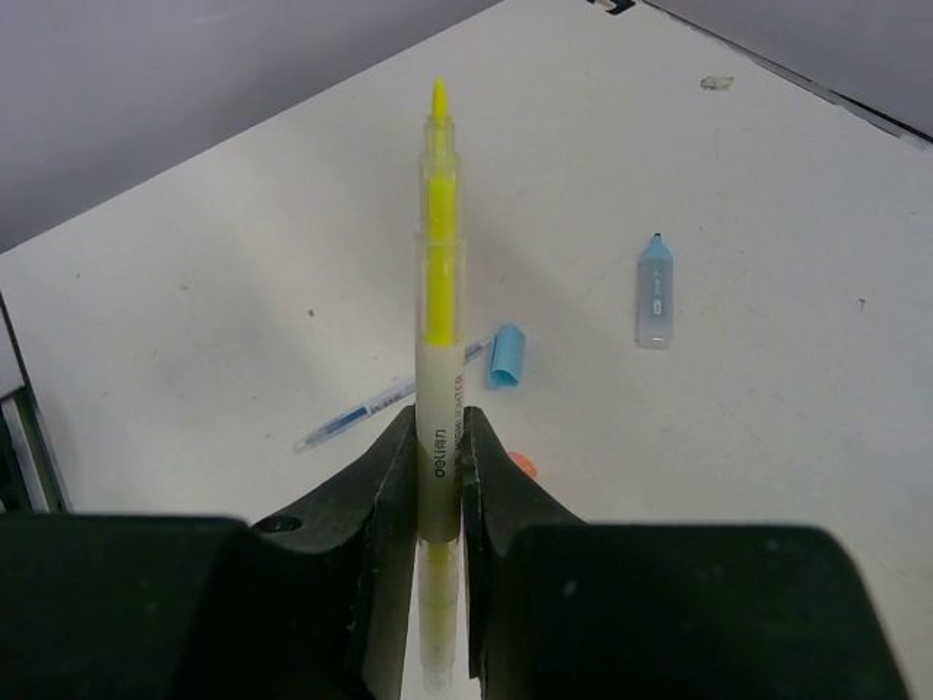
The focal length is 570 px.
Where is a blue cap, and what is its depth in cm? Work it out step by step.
Position in the image: (506, 358)
Opposite edges: (503, 385), (511, 324)
Apparent size = √((511 - 503)² + (385 - 324)²) = 62 px
True size ≈ 4.3 cm
Depth = focal length × true size / apparent size = 570 × 4.3 / 62 = 39.5 cm
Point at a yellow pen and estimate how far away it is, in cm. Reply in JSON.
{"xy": [439, 343], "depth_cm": 11.0}
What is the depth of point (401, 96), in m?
0.58
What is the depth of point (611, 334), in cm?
41.3
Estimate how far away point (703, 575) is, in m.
0.03
